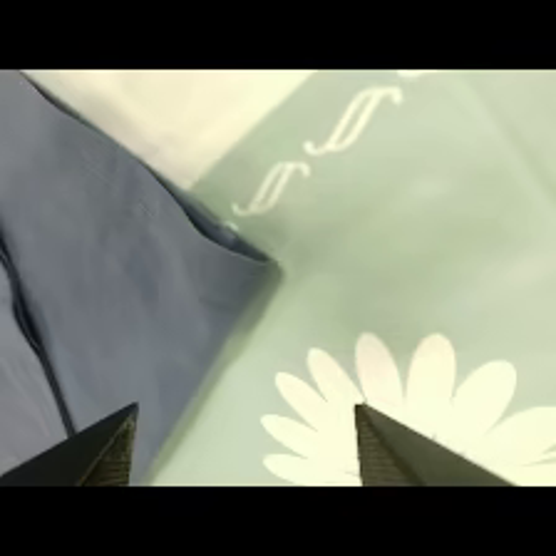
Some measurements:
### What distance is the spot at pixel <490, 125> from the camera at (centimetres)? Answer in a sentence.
From the viewpoint of this photo, the spot at pixel <490, 125> is 15.5 cm away.

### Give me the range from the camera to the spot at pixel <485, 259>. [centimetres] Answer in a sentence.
The spot at pixel <485, 259> appears at a camera distance of 16.6 cm.

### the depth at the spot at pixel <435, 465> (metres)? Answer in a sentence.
In camera coordinates, the spot at pixel <435, 465> has a depth of 0.143 m.

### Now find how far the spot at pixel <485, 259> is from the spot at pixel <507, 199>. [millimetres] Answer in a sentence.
The spot at pixel <507, 199> and the spot at pixel <485, 259> sit about 18 mm from each other.

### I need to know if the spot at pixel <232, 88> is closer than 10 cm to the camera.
No

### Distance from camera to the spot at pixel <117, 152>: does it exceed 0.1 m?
Yes

